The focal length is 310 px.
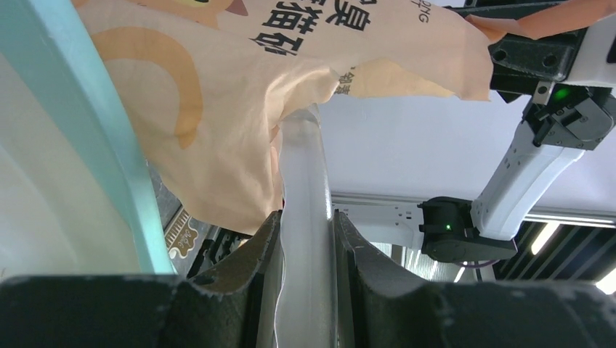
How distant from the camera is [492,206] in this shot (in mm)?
448

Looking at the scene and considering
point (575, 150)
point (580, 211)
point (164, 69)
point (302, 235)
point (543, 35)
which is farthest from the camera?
point (580, 211)

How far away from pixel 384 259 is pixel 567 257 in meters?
3.527

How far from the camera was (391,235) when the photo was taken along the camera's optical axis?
0.521 meters

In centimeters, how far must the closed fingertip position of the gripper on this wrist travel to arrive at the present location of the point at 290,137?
3.8

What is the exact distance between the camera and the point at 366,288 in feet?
0.194

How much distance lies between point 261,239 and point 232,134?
0.200 feet

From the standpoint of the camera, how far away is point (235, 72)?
0.488 ft

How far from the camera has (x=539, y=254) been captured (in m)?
3.169

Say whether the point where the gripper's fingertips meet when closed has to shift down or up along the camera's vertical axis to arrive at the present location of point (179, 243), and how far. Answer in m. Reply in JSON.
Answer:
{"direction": "down", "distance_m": 0.070}

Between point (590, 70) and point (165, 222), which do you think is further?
point (165, 222)

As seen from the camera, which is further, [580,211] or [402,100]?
[580,211]

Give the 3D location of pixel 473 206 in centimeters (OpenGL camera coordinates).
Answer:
(25.6, -5.0, -49.7)

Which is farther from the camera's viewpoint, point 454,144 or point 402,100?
point 454,144

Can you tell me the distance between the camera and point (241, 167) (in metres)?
0.146

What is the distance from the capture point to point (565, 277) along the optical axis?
2727 millimetres

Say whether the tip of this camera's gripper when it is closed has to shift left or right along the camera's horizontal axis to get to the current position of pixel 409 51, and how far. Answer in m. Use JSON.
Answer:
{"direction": "right", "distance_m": 0.058}

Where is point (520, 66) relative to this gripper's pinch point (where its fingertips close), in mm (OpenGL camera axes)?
(158, 100, -84)

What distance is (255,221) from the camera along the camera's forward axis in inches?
6.01

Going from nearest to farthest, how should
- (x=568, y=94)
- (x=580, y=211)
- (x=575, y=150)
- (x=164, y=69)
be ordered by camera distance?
1. (x=164, y=69)
2. (x=568, y=94)
3. (x=575, y=150)
4. (x=580, y=211)

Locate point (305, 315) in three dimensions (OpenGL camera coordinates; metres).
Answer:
(-0.003, -0.048, -0.107)

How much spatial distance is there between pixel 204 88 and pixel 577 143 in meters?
0.387

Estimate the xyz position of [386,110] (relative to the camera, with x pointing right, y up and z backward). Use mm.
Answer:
(172, 152, -741)

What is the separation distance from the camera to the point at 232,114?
0.144 meters

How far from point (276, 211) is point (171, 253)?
31.5 cm

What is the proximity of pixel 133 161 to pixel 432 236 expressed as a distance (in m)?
0.462

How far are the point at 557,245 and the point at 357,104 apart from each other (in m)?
3.167
